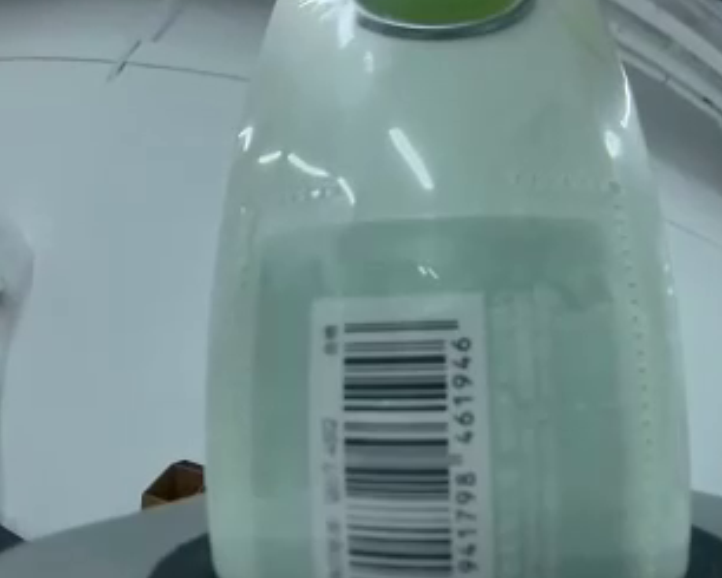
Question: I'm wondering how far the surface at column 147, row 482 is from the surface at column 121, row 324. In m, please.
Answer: Roughly 0.48 m in a straight line.

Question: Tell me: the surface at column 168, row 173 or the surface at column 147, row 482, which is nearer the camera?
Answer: the surface at column 147, row 482

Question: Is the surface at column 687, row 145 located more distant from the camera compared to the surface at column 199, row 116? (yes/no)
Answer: yes

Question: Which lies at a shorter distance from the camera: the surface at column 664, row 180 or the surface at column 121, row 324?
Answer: The surface at column 121, row 324 is closer.

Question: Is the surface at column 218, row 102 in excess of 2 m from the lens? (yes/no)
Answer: no

